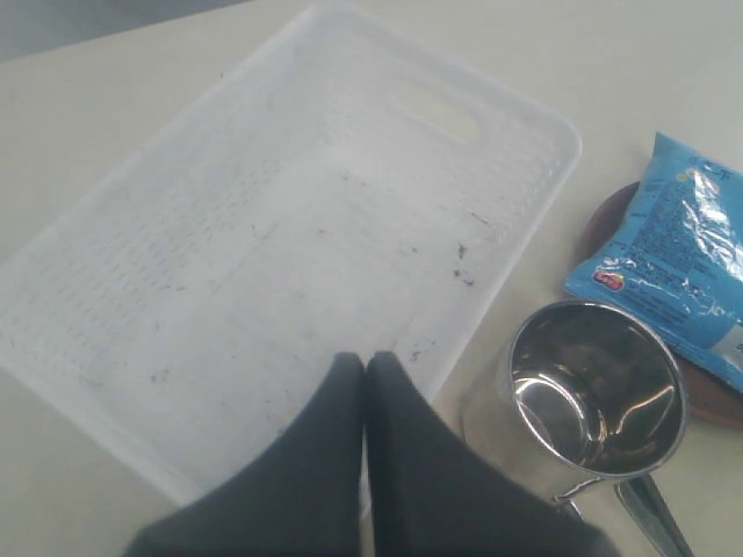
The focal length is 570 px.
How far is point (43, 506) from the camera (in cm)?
24.8
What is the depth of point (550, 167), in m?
0.268
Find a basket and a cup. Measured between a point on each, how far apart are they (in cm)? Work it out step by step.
Basket: pixel (546, 128), depth ≈ 26.4 cm
Cup: pixel (592, 390), depth ≈ 26.2 cm
Gap in the image plane ≈ 12.2 cm
Depth gap = 26.4 − 26.2 = 0.2 cm
Total distance = √(gap in the image plane² + depth gap²) = √(12.2² + 0.2²) = 12.2 cm
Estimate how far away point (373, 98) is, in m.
0.311
